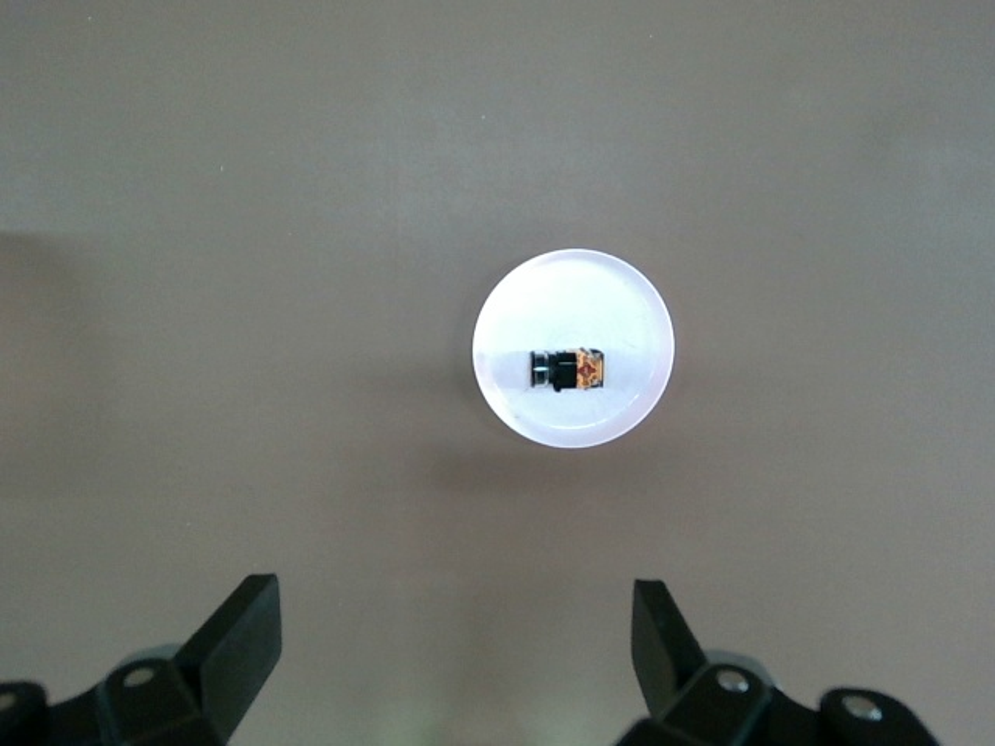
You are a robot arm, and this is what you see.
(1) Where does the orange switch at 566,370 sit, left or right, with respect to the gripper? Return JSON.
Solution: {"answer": "right"}
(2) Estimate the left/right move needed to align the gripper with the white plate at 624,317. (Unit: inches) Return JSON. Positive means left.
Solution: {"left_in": -5.1}
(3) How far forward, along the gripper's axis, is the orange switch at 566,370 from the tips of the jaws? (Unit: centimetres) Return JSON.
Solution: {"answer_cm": 39.0}
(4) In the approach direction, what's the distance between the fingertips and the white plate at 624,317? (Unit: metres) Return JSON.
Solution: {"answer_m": 0.413}
